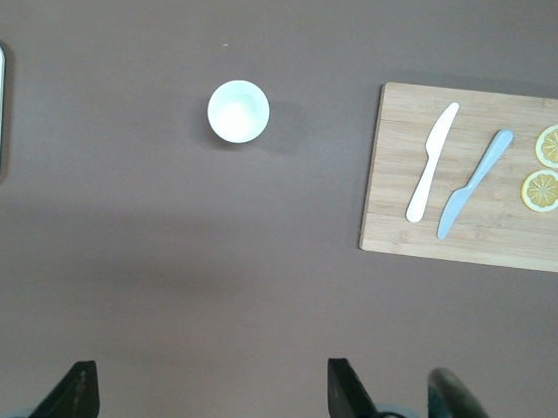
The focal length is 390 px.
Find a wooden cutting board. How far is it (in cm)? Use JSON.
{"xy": [496, 231], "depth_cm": 55.4}
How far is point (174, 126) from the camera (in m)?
0.572
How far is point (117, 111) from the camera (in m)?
0.572
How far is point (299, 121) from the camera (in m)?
0.563
